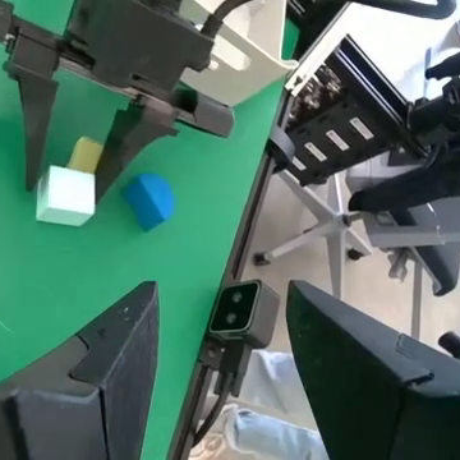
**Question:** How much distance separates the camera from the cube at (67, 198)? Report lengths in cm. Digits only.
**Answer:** 26.5

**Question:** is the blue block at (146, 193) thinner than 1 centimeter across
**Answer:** No

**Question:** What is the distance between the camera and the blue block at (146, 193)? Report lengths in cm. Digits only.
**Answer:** 30.5

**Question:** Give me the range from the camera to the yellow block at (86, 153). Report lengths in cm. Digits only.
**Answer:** 28.2

